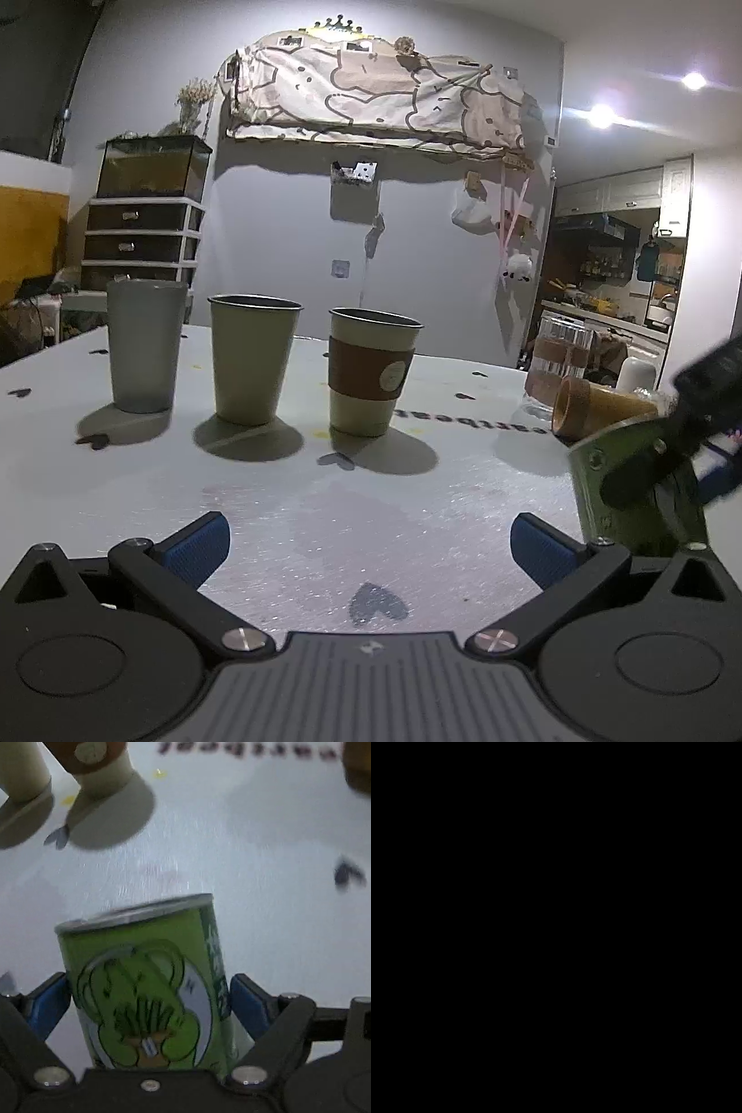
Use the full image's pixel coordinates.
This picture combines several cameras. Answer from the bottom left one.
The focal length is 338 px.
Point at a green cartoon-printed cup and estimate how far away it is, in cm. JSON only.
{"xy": [146, 980], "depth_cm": 10.7}
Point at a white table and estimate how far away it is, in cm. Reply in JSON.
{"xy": [237, 835], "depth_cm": 25.3}
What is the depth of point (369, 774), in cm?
24.3
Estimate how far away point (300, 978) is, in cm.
18.8
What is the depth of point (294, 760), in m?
0.276
